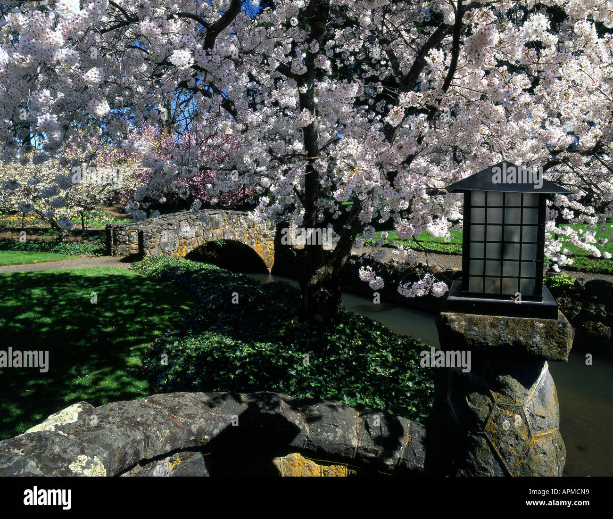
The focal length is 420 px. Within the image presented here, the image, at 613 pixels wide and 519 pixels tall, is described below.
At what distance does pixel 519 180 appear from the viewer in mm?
2629

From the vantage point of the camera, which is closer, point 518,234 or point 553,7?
point 518,234

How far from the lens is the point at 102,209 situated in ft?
85.3

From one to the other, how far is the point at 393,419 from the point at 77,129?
496 centimetres

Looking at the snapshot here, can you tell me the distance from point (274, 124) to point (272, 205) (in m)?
1.44

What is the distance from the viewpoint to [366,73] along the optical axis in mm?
10234

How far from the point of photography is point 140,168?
72.8ft

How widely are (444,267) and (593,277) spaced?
12.1 ft

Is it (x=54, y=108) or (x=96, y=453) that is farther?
(x=54, y=108)

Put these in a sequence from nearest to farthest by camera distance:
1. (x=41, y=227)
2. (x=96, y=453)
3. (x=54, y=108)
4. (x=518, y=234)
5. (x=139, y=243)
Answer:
(x=96, y=453)
(x=518, y=234)
(x=54, y=108)
(x=139, y=243)
(x=41, y=227)

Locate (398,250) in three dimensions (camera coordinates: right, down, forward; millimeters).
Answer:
(1447, -141, 6641)

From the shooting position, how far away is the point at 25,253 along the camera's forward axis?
15.2 m

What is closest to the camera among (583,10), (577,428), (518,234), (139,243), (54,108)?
(518,234)

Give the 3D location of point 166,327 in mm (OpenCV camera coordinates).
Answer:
(-2722, 1322, 8195)

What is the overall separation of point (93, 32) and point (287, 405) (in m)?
4.11

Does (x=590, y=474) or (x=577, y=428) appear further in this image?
(x=577, y=428)

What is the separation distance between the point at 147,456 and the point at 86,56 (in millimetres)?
4205

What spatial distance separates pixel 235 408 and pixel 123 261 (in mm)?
12996

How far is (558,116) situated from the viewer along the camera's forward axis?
7.57m

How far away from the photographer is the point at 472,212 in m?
2.81

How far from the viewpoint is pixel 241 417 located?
303cm

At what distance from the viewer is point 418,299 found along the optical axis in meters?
12.8

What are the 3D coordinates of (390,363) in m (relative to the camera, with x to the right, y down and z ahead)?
(1.41, 1.74, 7.08)
